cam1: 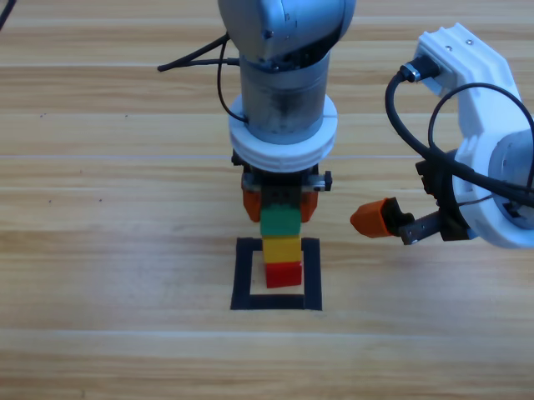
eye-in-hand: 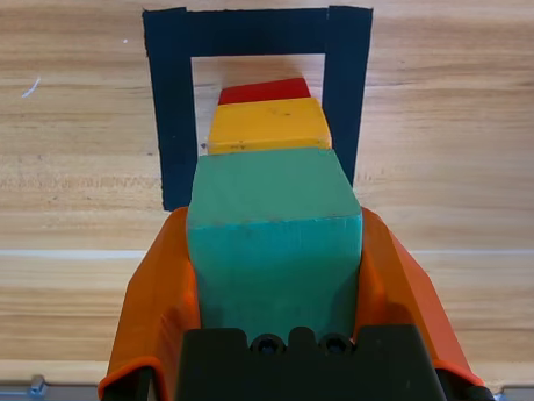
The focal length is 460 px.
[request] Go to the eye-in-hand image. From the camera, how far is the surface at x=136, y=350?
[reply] 8.9 centimeters.
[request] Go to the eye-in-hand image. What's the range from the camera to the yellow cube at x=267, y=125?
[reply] 15.2 centimeters.
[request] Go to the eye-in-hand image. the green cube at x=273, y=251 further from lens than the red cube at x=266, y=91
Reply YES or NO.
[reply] NO.
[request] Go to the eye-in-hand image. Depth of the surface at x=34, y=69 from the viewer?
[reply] 21.0 centimeters.
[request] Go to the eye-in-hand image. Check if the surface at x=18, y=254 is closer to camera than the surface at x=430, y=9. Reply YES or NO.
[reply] NO.
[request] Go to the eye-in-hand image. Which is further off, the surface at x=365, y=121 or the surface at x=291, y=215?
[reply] The surface at x=365, y=121.
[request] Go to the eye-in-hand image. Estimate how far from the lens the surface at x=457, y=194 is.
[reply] 25.0 centimeters.
